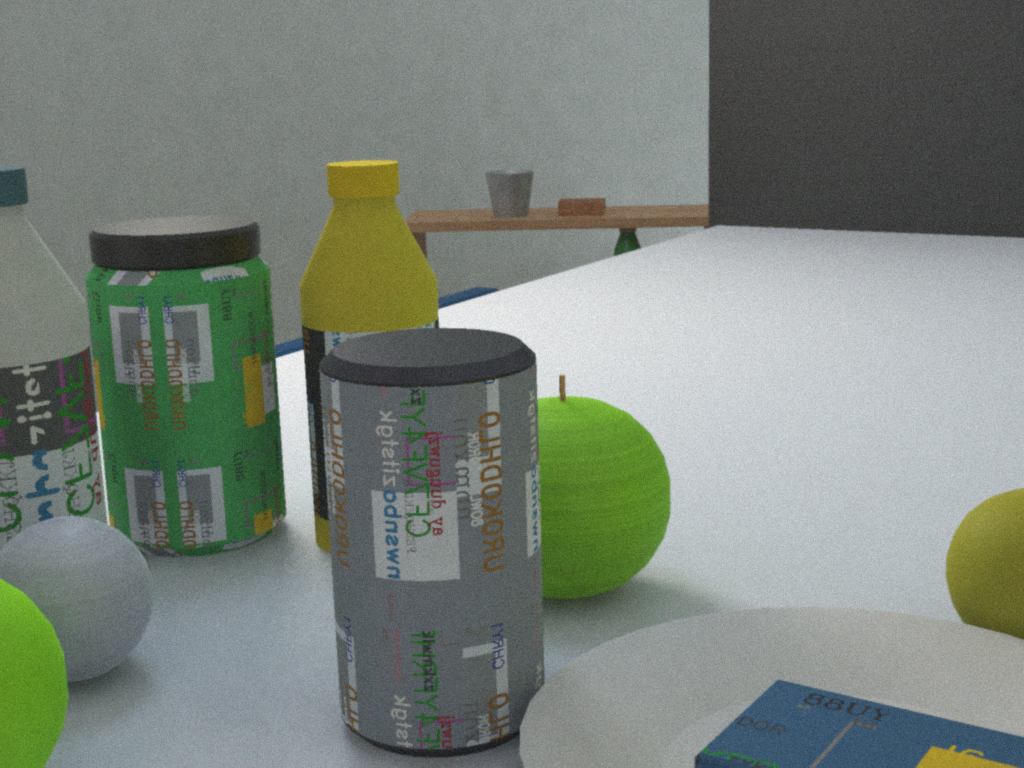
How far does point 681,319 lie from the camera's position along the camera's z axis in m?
1.10

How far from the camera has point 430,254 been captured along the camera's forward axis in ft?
15.62

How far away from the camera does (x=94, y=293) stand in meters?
0.59

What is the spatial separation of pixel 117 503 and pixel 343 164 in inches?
6.94

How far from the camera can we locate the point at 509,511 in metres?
0.42

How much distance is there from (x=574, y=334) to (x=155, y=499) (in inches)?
20.04

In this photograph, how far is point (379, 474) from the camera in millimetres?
407

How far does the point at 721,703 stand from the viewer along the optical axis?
0.45 metres

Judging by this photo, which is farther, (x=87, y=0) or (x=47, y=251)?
(x=87, y=0)

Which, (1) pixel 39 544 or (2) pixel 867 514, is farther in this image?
(2) pixel 867 514

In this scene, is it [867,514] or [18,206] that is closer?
[18,206]

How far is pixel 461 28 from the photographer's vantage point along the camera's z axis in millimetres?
4699

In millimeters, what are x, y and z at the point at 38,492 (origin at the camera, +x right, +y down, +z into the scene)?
(-176, 40, 525)

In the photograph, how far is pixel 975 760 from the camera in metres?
0.25

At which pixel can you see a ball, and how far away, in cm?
[83,589], 46.4 cm

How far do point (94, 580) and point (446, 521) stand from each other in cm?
13.5

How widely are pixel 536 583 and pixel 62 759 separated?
15.6cm

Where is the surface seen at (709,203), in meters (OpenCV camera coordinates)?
(0.234, -0.214, 1.671)
